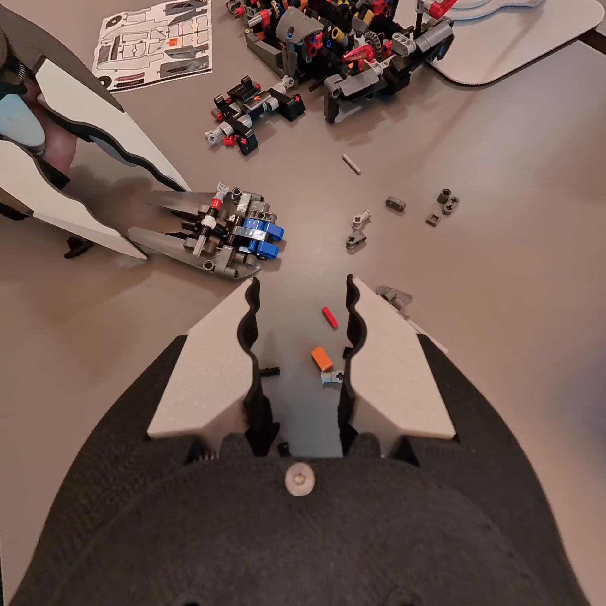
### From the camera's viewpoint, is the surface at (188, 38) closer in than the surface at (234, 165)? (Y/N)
N.

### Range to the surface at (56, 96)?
Roughly 0.156 m.

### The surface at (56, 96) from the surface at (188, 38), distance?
Roughly 0.244 m.

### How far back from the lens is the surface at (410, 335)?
Roughly 0.092 m.

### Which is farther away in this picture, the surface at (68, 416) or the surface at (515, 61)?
The surface at (515, 61).

